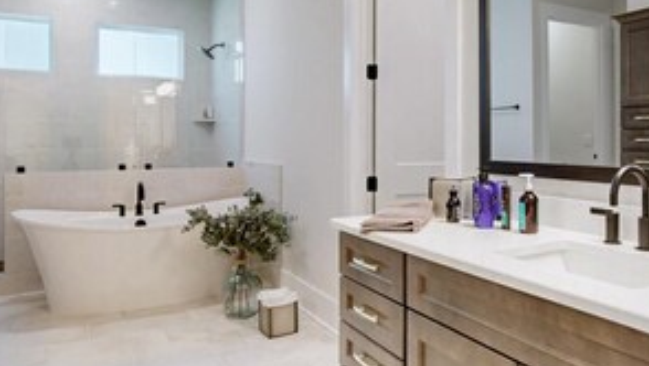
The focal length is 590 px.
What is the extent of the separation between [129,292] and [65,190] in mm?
1025

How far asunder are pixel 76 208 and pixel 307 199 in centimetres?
184

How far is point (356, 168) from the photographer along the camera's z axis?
3.12m

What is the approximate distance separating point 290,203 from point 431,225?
2119 mm

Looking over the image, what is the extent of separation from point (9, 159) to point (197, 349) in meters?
2.20

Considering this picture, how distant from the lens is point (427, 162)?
328 cm

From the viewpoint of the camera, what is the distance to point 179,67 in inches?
197

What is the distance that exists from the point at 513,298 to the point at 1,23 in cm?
495

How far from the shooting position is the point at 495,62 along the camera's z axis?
2051 millimetres

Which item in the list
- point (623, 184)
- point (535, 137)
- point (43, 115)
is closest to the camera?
point (623, 184)

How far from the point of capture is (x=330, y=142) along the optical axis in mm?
3402

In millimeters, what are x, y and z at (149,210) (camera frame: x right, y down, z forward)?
(-1284, 188, 4634)

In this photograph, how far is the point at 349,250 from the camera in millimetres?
2036

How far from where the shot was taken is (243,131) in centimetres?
485

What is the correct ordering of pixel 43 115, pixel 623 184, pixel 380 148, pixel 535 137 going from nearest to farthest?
1. pixel 623 184
2. pixel 535 137
3. pixel 380 148
4. pixel 43 115

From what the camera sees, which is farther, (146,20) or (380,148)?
(146,20)

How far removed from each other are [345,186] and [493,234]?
149 centimetres

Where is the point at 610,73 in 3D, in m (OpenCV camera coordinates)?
(0.85, -0.32, 1.63)

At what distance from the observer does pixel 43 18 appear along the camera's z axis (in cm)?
469

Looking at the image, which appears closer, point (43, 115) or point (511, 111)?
point (511, 111)

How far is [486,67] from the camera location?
208cm

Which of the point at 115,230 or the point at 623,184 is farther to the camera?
the point at 115,230

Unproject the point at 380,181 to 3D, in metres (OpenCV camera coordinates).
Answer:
(0.32, -0.01, 3.16)
